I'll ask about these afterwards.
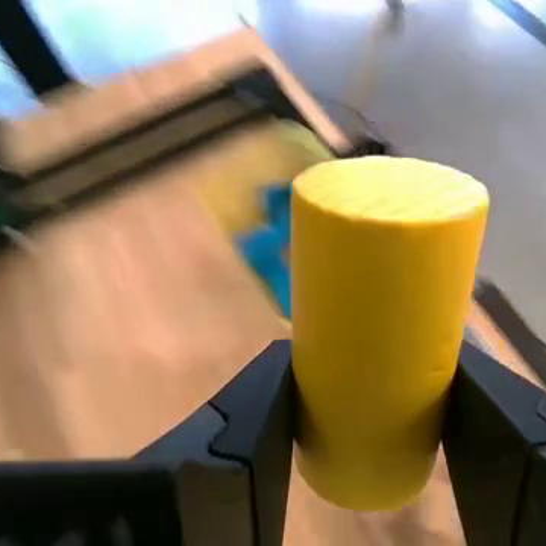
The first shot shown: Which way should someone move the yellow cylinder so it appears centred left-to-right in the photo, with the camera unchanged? left
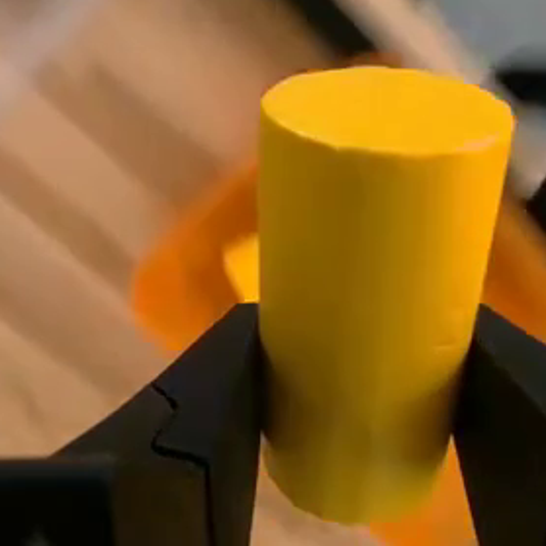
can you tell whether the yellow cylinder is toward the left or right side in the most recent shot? right
